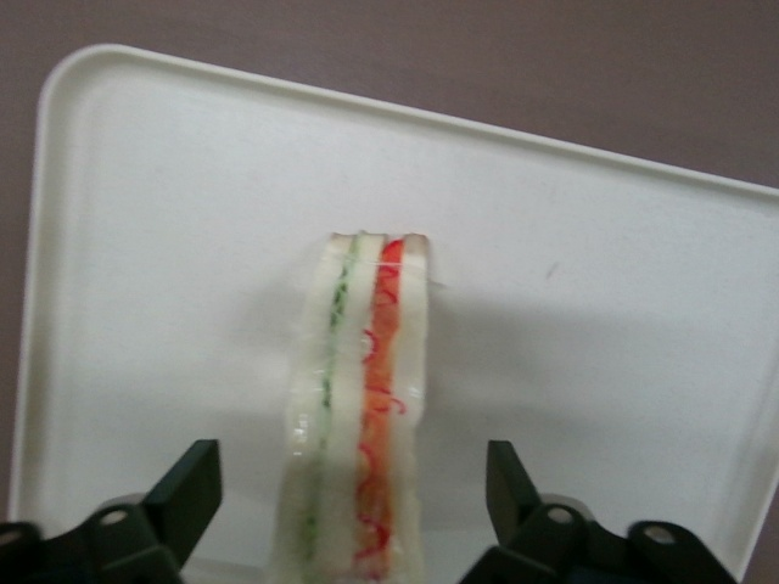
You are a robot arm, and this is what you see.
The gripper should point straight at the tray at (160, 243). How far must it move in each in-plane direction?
9.9 centimetres to the left, 6.7 centimetres up
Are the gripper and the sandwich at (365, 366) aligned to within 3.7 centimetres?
Yes
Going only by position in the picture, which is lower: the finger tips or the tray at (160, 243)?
The finger tips
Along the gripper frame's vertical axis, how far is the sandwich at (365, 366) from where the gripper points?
2.4 centimetres up
